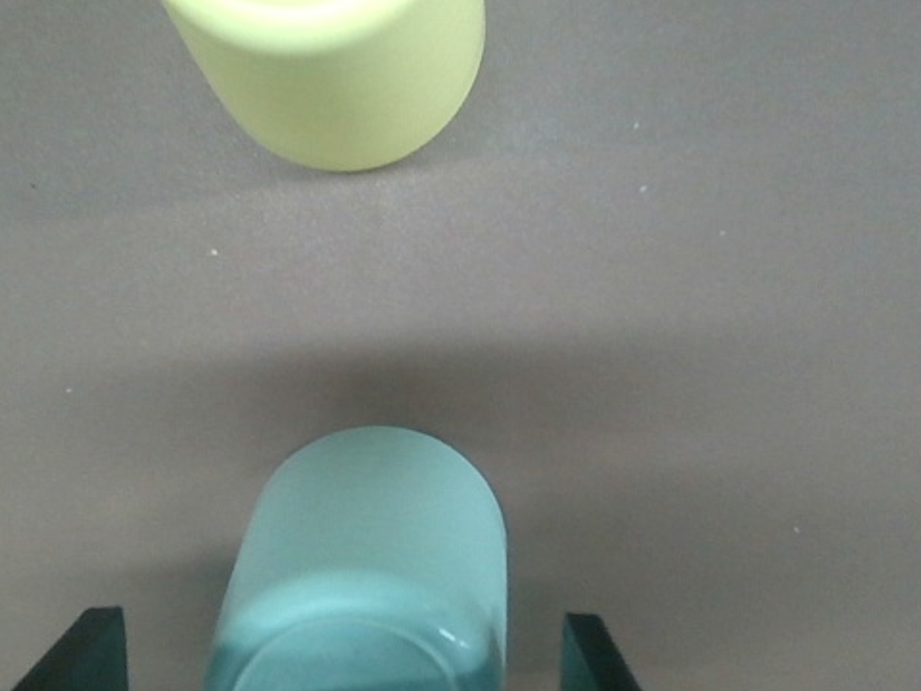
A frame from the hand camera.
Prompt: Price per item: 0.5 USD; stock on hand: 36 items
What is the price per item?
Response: 0.5 USD

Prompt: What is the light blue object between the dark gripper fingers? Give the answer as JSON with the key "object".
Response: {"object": "cup"}

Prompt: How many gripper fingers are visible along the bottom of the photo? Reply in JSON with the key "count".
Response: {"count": 2}

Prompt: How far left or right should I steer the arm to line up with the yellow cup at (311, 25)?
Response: The arm's lateral step to align the jaws with the yellow cup at (311, 25) is 0.004 meters to the left.

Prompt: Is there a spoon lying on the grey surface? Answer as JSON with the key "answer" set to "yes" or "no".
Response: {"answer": "no"}

